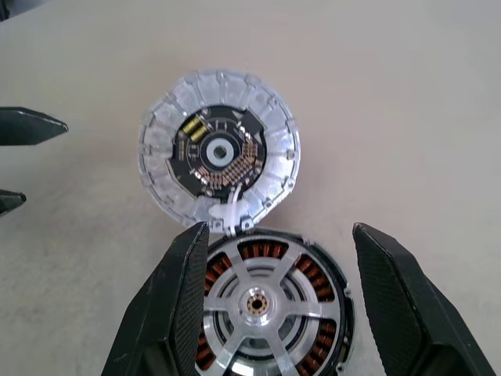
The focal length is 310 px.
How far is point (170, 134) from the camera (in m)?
0.160
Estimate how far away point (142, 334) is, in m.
0.064
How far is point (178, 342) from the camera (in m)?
0.067
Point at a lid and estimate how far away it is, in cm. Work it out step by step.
Position in the image: (220, 139)
Edges: (161, 207), (277, 94)
Size in the image = sqrt((277 - 161)^2 + (207 - 94)^2) = 162 px
True size: about 8.4 cm
Distance from the camera = focal length * true size / size in the image = 310 * 8.4 / 162 = 16.1 cm
